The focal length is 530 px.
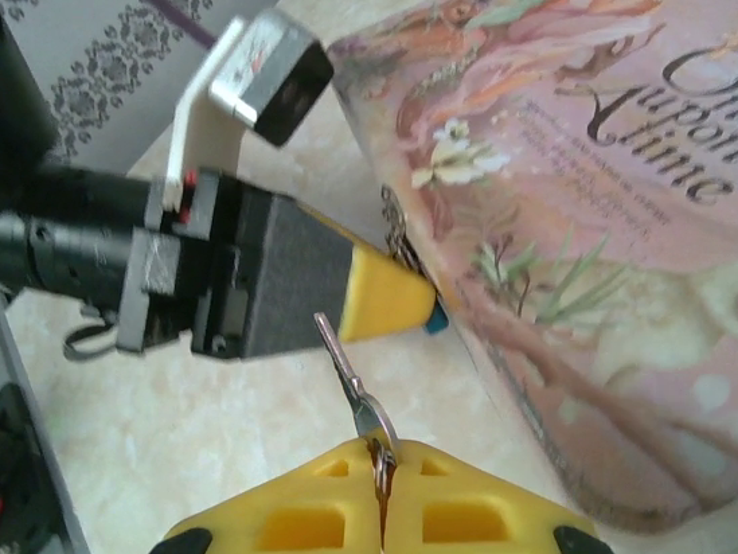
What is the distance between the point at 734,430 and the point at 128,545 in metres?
0.341

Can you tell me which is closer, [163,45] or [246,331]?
[246,331]

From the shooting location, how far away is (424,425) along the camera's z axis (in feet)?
0.868

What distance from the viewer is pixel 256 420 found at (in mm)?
325

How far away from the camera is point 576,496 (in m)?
0.106

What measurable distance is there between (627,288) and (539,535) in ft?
0.281

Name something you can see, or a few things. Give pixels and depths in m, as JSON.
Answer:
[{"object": "key", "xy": [352, 387], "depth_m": 0.095}, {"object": "pink tin", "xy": [616, 240], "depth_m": 0.140}]

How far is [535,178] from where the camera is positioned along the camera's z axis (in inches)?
6.46

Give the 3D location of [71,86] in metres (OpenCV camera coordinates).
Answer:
(-0.360, -0.230, 0.636)

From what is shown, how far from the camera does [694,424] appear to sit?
0.105 m

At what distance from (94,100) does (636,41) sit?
64.4 centimetres

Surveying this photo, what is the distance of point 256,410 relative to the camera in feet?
1.079

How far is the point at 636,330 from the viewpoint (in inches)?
4.82

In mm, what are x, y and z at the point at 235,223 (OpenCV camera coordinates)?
(-48, -19, 190)

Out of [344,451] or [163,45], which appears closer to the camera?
[344,451]

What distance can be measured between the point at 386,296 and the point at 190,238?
69 mm

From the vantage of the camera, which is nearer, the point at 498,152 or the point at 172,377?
the point at 498,152

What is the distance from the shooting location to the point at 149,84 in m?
0.688
